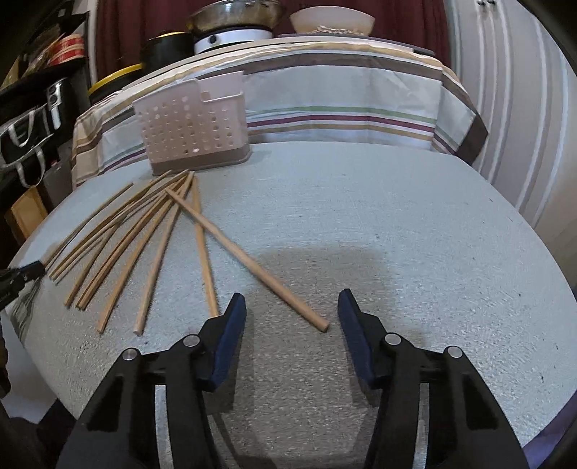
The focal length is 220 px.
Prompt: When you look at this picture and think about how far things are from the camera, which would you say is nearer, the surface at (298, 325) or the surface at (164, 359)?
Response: The surface at (164, 359).

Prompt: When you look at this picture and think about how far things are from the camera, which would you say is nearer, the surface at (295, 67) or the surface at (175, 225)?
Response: The surface at (175, 225).

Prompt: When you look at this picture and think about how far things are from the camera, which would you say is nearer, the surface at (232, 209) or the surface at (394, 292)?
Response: The surface at (394, 292).

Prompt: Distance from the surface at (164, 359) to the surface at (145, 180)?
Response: 35 cm.

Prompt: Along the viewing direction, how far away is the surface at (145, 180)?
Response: 31 cm.

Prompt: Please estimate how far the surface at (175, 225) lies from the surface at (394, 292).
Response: 20 cm.

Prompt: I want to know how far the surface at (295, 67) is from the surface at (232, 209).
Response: 37 cm.

